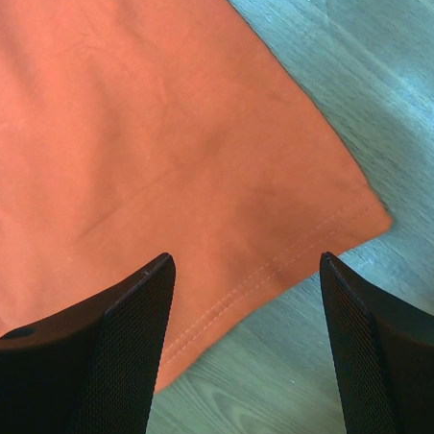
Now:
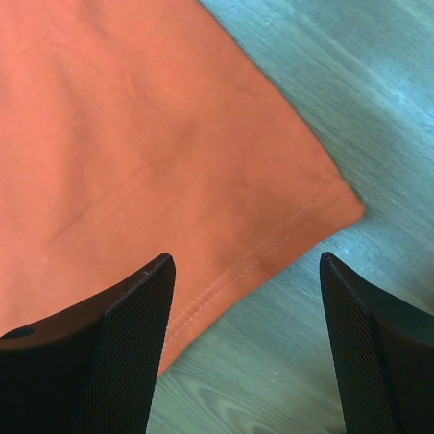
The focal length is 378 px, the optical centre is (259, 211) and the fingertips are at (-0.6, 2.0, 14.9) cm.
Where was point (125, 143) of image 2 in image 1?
[154, 146]
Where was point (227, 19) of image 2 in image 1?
[261, 27]
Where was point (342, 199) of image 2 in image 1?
[370, 210]
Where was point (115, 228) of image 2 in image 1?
[140, 229]
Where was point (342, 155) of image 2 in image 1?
[371, 165]
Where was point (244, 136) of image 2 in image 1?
[273, 144]
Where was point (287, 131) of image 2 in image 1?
[317, 139]
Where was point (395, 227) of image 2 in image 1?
[421, 240]
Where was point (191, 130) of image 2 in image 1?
[220, 135]
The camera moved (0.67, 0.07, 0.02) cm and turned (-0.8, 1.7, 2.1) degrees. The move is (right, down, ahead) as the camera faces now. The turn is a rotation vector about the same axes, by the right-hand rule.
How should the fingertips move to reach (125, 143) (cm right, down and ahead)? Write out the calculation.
Match in image 1: (154, 146)
Lens distortion: small
Corrected for the turn = (154, 146) rotated by (0.8, -1.7, -2.1) degrees = (139, 144)
Parallax in x = 139 − 125 = 14 px
Pixels from centre = 139 − 259 = -120 px
Depth = (focal length × move right − pixels from centre × move ahead) ÷ parallax = (378 × 0.67 − (-120) × 0.02) ÷ 14 = (253.26 − (-2.4)) ÷ 14 = 255.66 ÷ 14 = 18.3 cm
Right of the camera = (x − centre x) × depth ÷ focal length = (125 − 259) × 18.3 ÷ 378 = -6.5 cm
Down from the camera = (y − centre y) × depth ÷ focal length = (143 − 211) × 18.3 ÷ 378 = -3.3 cm
Offset = (right, down, depth) − fingertips = (-6.5, -3.3, 18.3) − (-0.6, 2.0, 14.9) = (-5.9, -5.3, 3.4) cm
Is that point where the fingertips would close? no
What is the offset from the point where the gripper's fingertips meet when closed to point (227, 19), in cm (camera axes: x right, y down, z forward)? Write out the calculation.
Match in image 1: (261, 27)
Lens distortion: small
Corrected for the turn = (261, 27) rotated by (0.8, -1.7, -2.1) degrees = (243, 21)
Parallax in x = 243 − 227 = 16 px
Pixels from centre = 243 − 259 = -16 px
Depth = (focal length × move right − pixels from centre × move ahead) ÷ parallax = (378 × 0.67 − (-16) × 0.02) ÷ 16 = (253.26 − (-0.32)) ÷ 16 = 253.58 ÷ 16 = 15.8 cm
Right of the camera = (x − centre x) × depth ÷ focal length = (227 − 259) × 15.8 ÷ 378 = -1.3 cm
Down from the camera = (y − centre y) × depth ÷ focal length = (19 − 211) × 15.8 ÷ 378 = -8.0 cm
Offset = (right, down, depth) − fingertips = (-1.3, -8.0, 15.8) − (-0.6, 2.0, 14.9) = (-0.7, -10.0, 0.9) cm
Is that point where the fingertips would close? no
